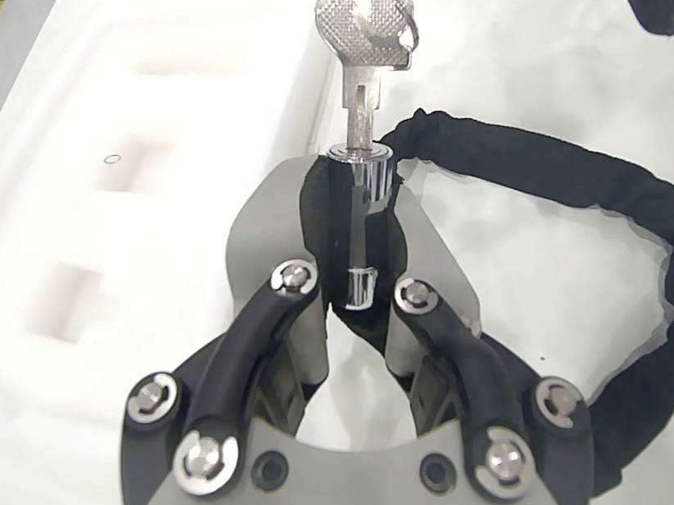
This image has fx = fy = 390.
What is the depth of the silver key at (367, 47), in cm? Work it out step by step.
Actual span ≈ 2.0 cm
Endpoints: (335, 53), (417, 40)
Span in pixels = √((417 − 335)² + (53 − 40)²) = 83 px
Depth = focal length × actual span ÷ span in pixels = 390 × 2.0 ÷ 83 = 9.4 cm
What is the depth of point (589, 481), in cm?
5.8
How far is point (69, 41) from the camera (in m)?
0.381
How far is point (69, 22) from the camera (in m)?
0.398
